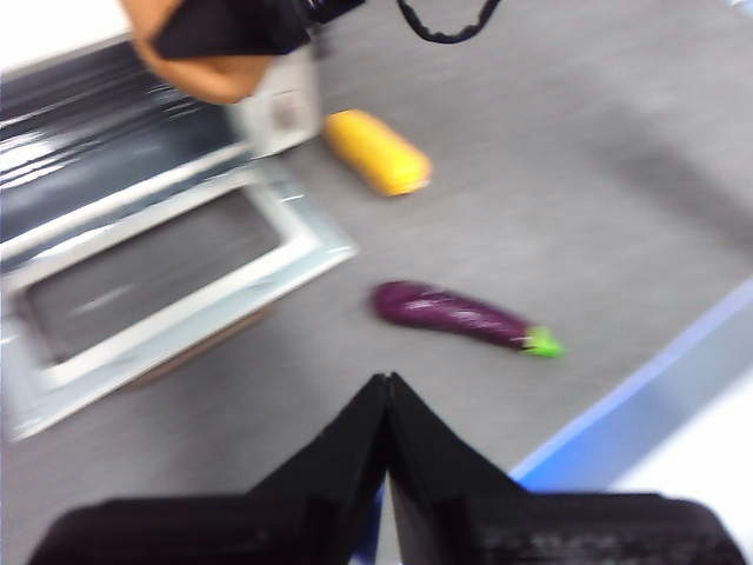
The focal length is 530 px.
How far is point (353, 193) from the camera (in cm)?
57.2
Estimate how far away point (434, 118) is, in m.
0.637
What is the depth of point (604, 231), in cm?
56.2
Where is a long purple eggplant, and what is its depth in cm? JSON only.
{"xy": [459, 318], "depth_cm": 46.8}
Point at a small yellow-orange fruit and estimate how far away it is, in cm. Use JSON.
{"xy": [377, 151], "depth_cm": 56.0}
